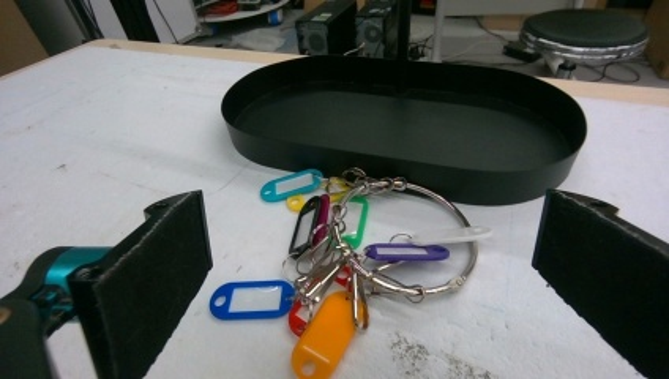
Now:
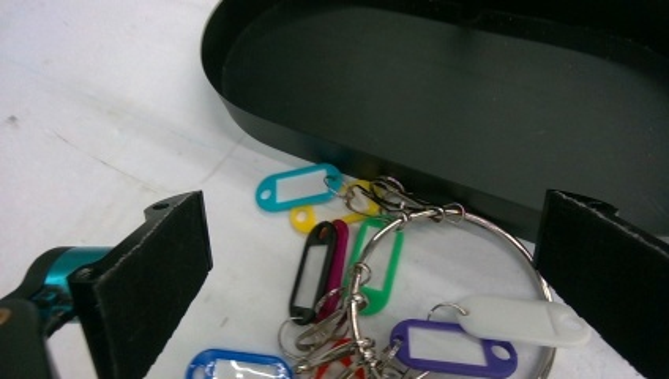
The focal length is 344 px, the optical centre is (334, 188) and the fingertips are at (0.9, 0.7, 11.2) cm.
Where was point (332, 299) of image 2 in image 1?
[321, 231]
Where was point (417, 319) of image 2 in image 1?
[382, 243]
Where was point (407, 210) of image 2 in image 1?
[368, 181]
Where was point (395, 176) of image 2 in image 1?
[359, 166]
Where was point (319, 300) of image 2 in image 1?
[311, 234]
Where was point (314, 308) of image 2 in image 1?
[308, 242]
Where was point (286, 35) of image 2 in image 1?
[278, 107]
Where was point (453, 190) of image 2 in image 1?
[398, 169]
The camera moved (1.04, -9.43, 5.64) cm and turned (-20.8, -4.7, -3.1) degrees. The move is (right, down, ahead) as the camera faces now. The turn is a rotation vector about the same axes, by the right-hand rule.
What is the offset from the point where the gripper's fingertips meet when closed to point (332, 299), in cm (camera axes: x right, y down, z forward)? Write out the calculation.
Match in image 1: (321, 231)
Lens distortion: small
Corrected for the turn = (321, 231) rotated by (20.8, 4.7, 3.1) degrees = (351, 104)
Parallax in y = 104 - 299 = -195 px
Pixels from centre = 104 - 188 = -84 px
Depth = (focal length · move down - pixels from centre · move ahead) / parallax = (344 · (-9.43) - (-84) · 5.64) / (-195) = (-3243.92 - (-473.76)) / (-195) = -2770.16 / (-195) = 14.2 cm
Right of the camera = (x - centre x) · depth / focal length = (332 - 334) · 14.2 / 344 = -0.1 cm
Down from the camera = (y - centre y) · depth / focal length = (299 - 188) · 14.2 / 344 = 4.6 cm
From the fingertips = (right, down, depth) - fingertips = (-0.1, 4.6, 14.2) - (0.9, 0.7, 11.2) = (-1.0, 3.9, 3.0) cm
Between the fingers? no
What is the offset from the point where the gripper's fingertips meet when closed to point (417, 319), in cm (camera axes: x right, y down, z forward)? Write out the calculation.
Match in image 1: (382, 243)
Lens distortion: small
Corrected for the turn = (382, 243) rotated by (20.8, 4.7, 3.1) degrees = (412, 120)
Parallax in y = 120 - 319 = -199 px
Pixels from centre = 120 - 188 = -68 px
Depth = (focal length · move down - pixels from centre · move ahead) / parallax = (344 · (-9.43) - (-68) · 5.64) / (-199) = (-3243.92 - (-383.52)) / (-199) = -2860.4 / (-199) = 14.4 cm
Right of the camera = (x - centre x) · depth / focal length = (417 - 334) · 14.4 / 344 = 3.5 cm
Down from the camera = (y - centre y) · depth / focal length = (319 - 188) · 14.4 / 344 = 5.5 cm
From the fingertips = (right, down, depth) - fingertips = (3.5, 5.5, 14.4) - (0.9, 0.7, 11.2) = (2.6, 4.8, 3.2) cm
Between the fingers? no
